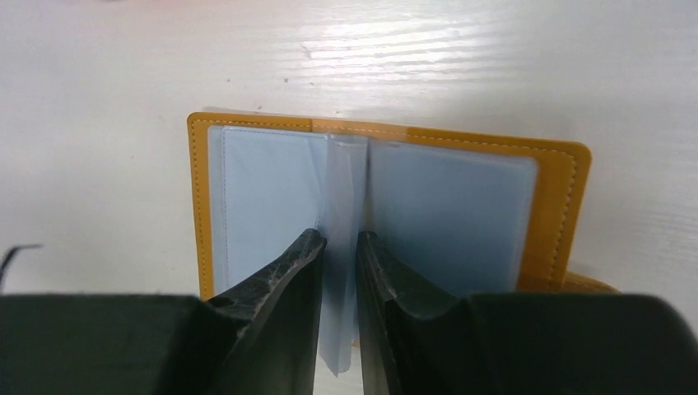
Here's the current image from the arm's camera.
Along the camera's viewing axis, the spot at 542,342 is 3.1 cm out.
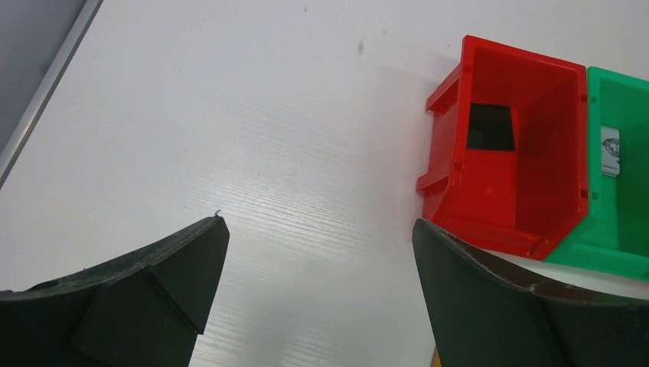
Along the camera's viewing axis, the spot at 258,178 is 31.7 cm out.
